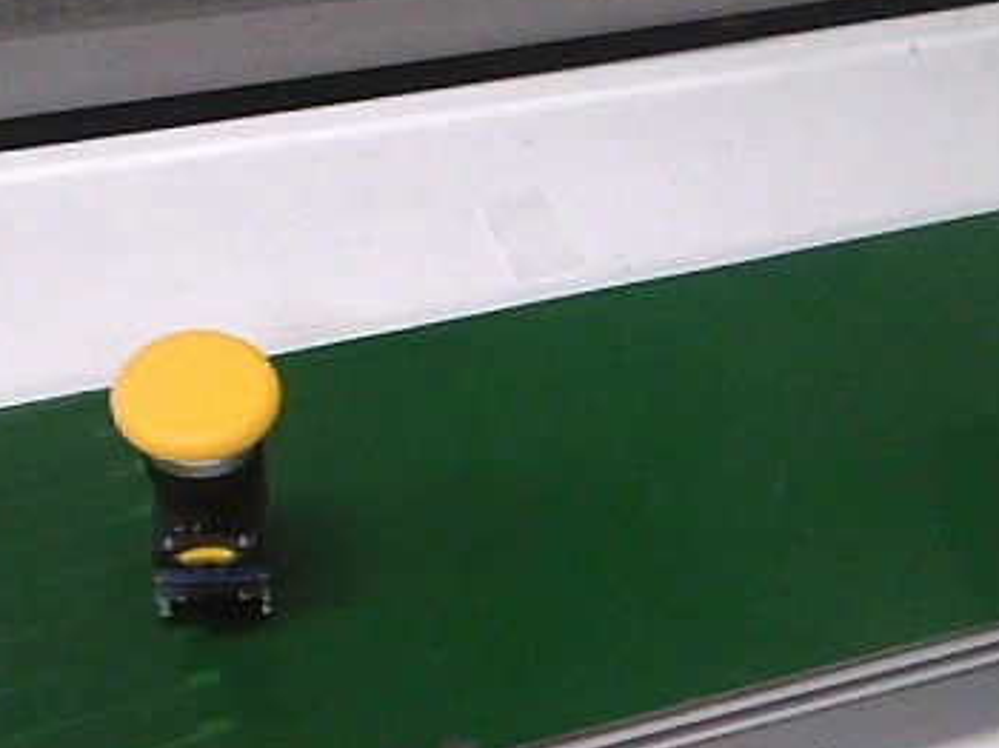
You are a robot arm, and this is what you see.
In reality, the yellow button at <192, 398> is 4 centimetres wide.
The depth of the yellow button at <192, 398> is 31 centimetres.
